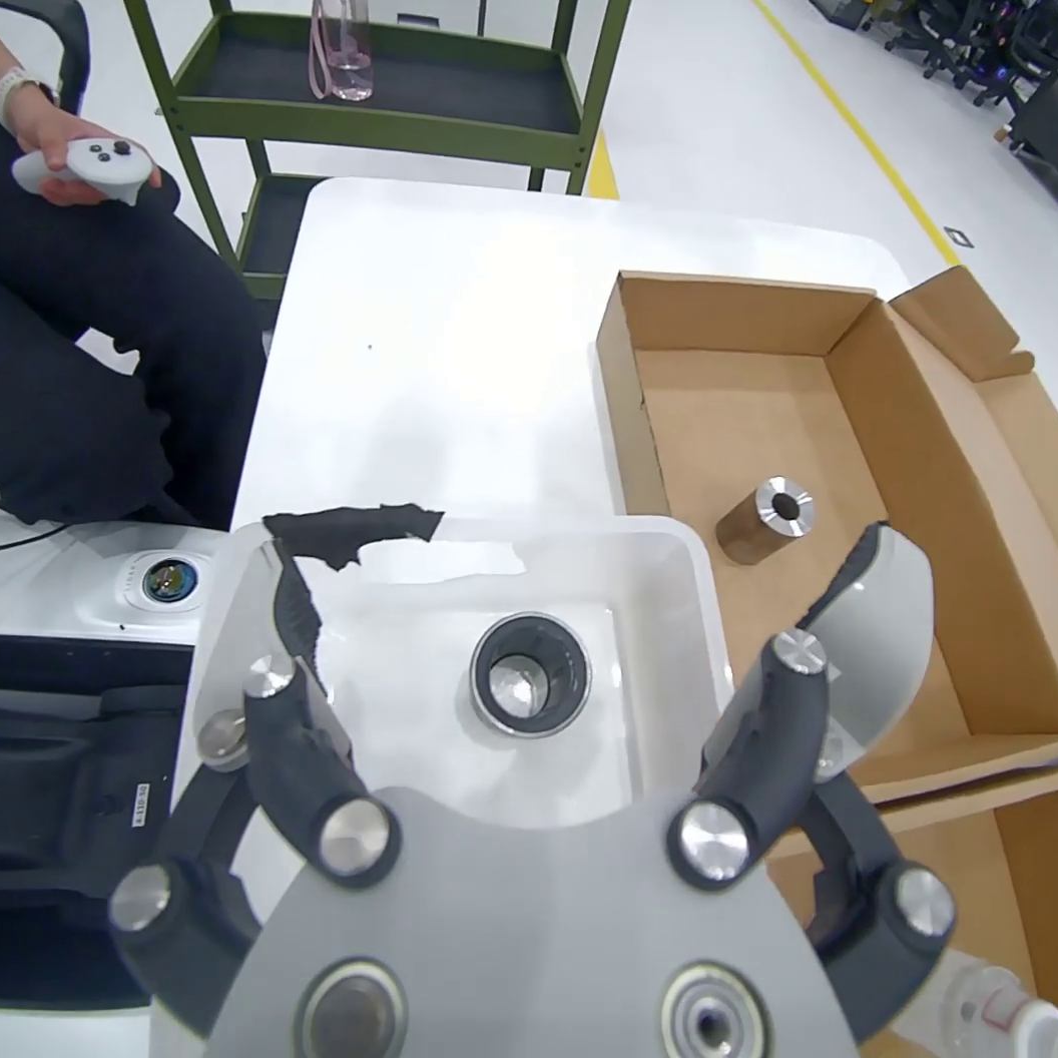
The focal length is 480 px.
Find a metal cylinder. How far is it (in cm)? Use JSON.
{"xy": [778, 512], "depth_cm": 28.3}
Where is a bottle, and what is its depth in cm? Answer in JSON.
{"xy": [343, 23], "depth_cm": 70.9}
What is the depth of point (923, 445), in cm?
31.7
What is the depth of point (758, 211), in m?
1.519
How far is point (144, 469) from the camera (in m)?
0.482
